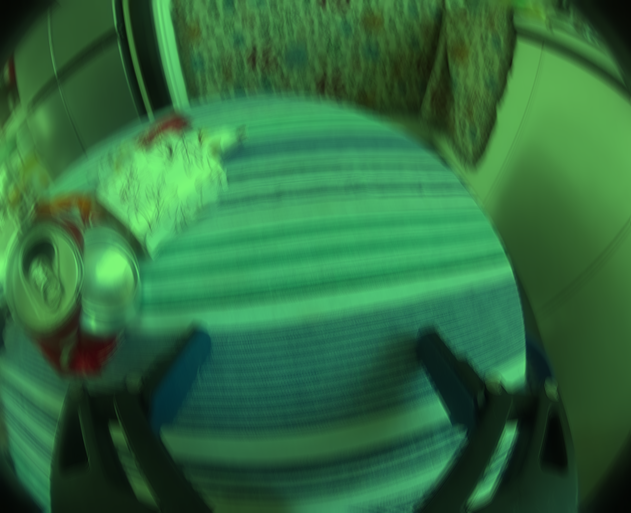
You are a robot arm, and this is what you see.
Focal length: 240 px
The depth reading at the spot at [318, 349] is 4.2 inches.
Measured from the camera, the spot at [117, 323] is 3.7 inches away.
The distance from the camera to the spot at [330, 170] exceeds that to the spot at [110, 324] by 4.0 inches.
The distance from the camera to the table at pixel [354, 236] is 5.8 inches.
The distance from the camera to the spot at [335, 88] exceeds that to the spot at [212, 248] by 22.5 inches.
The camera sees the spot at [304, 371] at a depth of 4.0 inches.
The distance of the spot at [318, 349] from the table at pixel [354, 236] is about 2.8 inches.
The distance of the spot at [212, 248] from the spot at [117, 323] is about 2.9 inches.
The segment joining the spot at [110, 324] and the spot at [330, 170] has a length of 7.4 inches.
